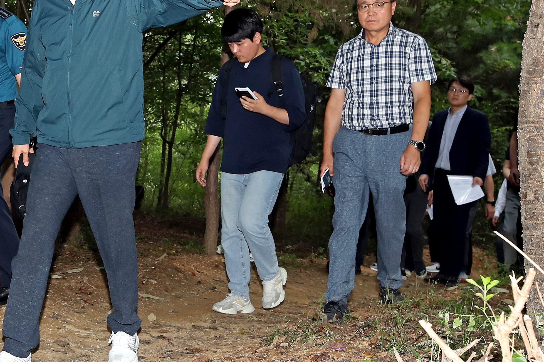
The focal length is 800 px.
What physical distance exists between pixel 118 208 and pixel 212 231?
5.16 metres

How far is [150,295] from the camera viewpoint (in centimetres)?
728

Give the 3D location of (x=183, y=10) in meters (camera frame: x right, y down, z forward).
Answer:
(-0.46, -0.89, 4.21)

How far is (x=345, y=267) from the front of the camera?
5.34 m

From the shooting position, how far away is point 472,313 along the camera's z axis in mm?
5252

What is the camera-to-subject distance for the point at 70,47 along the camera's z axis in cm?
421

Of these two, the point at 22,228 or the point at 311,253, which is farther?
the point at 311,253

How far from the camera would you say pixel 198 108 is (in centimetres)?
2103

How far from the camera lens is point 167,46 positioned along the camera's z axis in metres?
16.2

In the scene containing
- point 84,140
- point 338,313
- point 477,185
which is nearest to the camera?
point 84,140

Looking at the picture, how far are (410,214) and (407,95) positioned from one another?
11.9ft

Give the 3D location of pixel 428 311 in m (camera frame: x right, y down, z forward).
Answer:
(1.00, 0.84, 5.12)

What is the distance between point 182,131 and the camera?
25.9 metres

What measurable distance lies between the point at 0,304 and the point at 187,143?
18.4 meters

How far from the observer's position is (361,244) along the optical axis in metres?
8.29

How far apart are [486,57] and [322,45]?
308 cm

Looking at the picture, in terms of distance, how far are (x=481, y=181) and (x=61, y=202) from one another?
546cm

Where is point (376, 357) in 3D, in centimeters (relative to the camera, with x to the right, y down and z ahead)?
(53, 90, 403)

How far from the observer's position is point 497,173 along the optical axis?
1764 centimetres

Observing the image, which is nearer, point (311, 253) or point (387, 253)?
point (387, 253)

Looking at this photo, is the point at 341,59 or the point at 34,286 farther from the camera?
the point at 341,59

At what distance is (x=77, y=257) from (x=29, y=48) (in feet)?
13.4

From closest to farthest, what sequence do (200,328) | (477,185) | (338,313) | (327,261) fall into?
(338,313)
(200,328)
(477,185)
(327,261)
